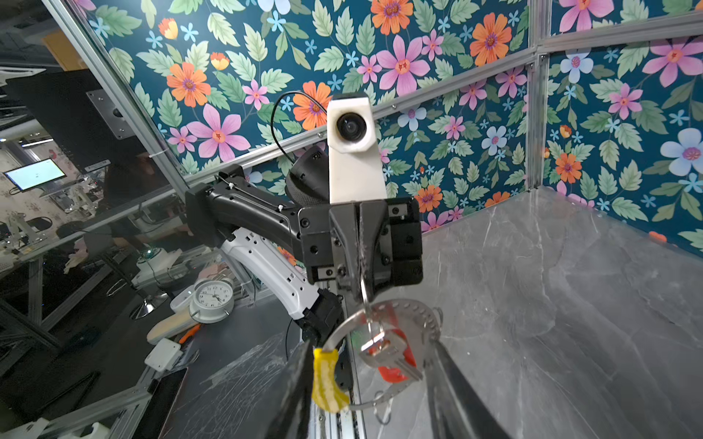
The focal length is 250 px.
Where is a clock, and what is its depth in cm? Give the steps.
Pixel: (213, 295)
Edge pixels: (211, 280), (211, 322)
Size in pixels = 322 - 280 = 42 px
True size ≈ 11.9 cm
Distance from the camera = focal length × true size / size in pixels = 250 × 11.9 / 42 = 70.8 cm
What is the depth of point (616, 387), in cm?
37.3
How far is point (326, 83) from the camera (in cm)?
63.9
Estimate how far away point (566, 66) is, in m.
0.649
